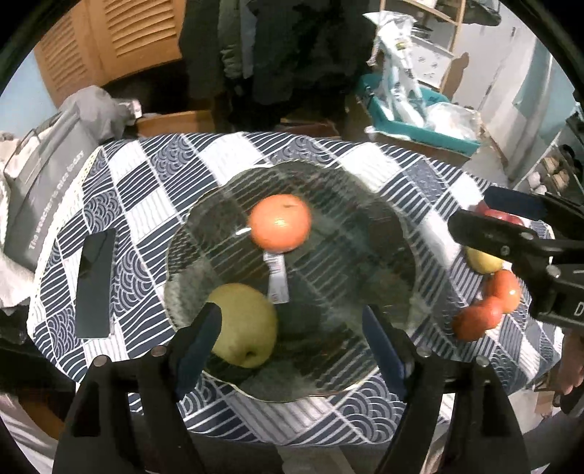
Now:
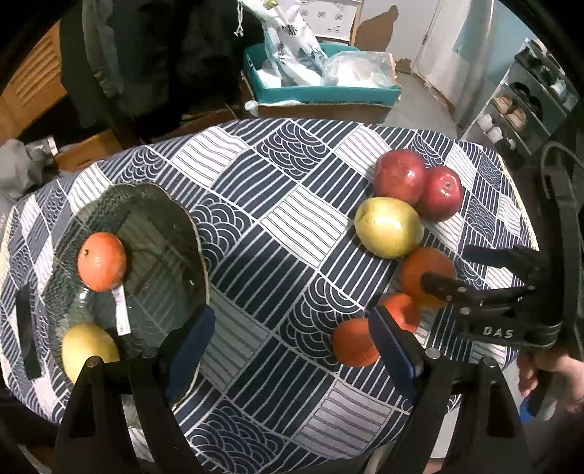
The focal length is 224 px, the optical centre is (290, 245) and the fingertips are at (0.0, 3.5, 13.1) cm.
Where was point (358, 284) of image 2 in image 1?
[465, 288]
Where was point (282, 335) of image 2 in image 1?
[433, 312]
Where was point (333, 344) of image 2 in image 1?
[454, 326]
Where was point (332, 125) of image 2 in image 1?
[449, 168]
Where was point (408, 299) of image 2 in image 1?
[497, 299]
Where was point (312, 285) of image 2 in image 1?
[446, 282]
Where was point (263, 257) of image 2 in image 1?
[421, 254]
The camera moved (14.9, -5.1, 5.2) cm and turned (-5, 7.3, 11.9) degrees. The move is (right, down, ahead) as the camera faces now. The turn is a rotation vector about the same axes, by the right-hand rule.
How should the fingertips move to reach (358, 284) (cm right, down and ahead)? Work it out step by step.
Same point in image 1: (465, 288)
Lens distortion: too large to triangulate
Estimated depth ≈ 22.0 cm
Right of the camera ≈ 7.0 cm
Down from the camera ≈ 3.9 cm
From the fingertips = (right, down, depth) - fingertips = (7.0, 3.9, 22.0) - (0.0, 3.5, 13.1) = (7.0, 0.4, 8.9) cm
Between the fingers? no
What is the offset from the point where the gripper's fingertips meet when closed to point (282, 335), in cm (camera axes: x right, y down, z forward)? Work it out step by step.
Same point in image 1: (433, 312)
Lens distortion: too large to triangulate
Estimated depth ≈ 17.8 cm
Right of the camera ≈ -0.7 cm
Down from the camera ≈ 7.5 cm
From the fingertips = (right, down, depth) - fingertips = (-0.7, 7.5, 17.8) - (0.0, 3.5, 13.1) = (-0.7, 4.0, 4.7) cm
Between the fingers? no
